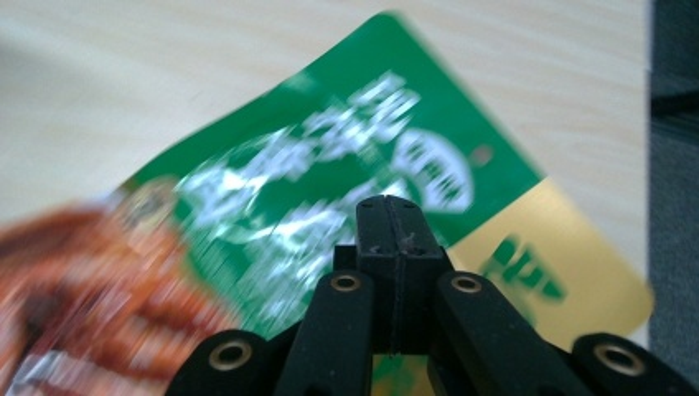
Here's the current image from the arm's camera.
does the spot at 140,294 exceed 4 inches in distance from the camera yes
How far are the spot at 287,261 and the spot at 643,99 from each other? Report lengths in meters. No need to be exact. 0.20 meters
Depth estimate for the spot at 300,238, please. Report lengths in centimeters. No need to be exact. 14 centimeters
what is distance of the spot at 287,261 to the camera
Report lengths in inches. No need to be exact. 5 inches
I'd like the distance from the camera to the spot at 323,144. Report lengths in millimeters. 155 millimeters
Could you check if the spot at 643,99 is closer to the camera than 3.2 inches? no
